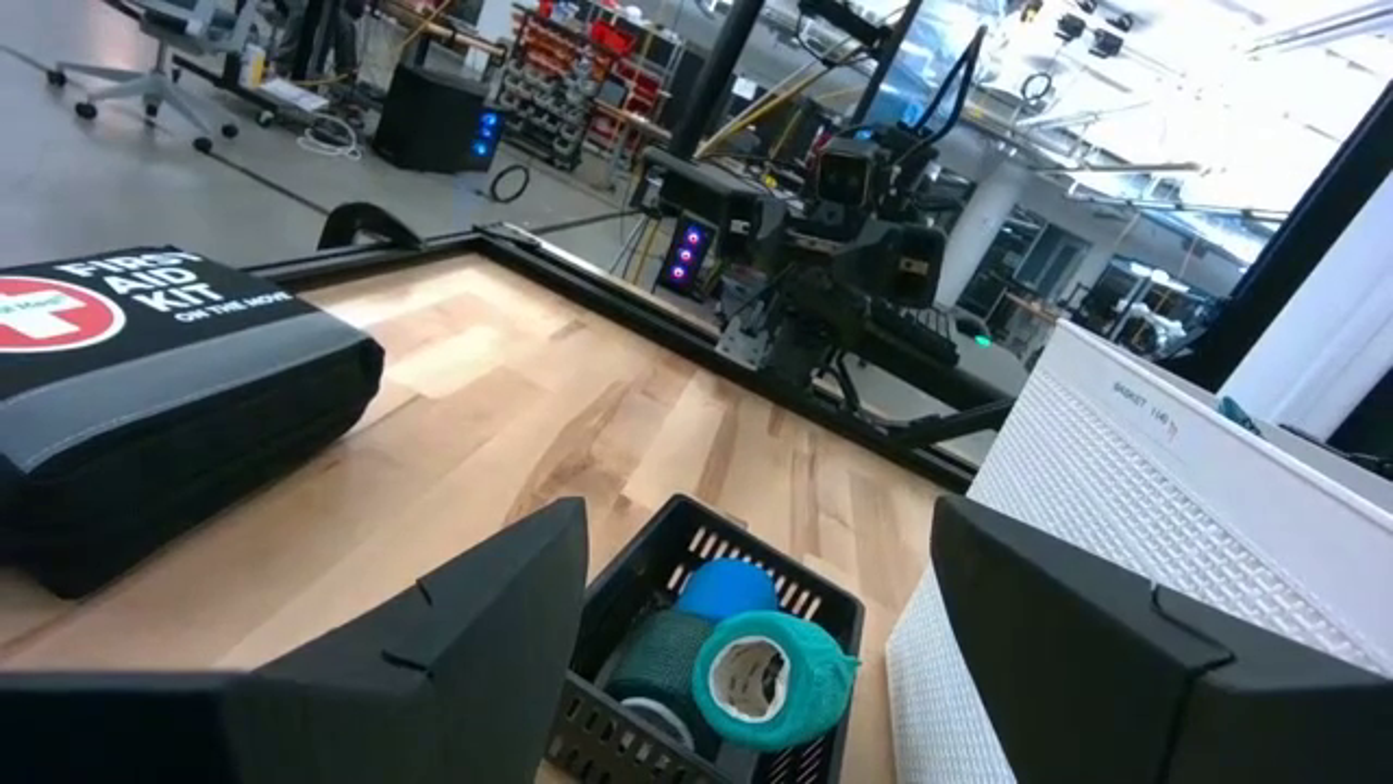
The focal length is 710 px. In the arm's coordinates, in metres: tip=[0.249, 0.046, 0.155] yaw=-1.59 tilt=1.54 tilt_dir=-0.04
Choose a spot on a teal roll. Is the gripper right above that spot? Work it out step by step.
Teal roll: at (775, 671)
Spot straight below the gripper: below the picture
Offset right in the picture ~ 0.071 m
Offset up in the picture ~ 0.110 m
Picture right, in the arm's axes = (cos(yaw), sin(yaw)) = (cos(-1.59), sin(-1.59)) = (-0.019, -1.000)
Picture up, in the arm's axes = (-sin(yaw), cos(yaw)) = (1.000, -0.019)
Move = offset right * picture right + offset up * picture up = 0.071 * (-0.019, -1.000) + 0.110 * (1.000, -0.019) = (0.109, -0.073) m
New position = tip + move = (0.249, 0.046) + (0.109, -0.073) = (0.358, -0.027) m
Distance to move = sqrt(0.109**2 + (-0.073)**2) = 0.131 m
Lined up (within 0.02 m)? 0.131 >= 0.02, so no
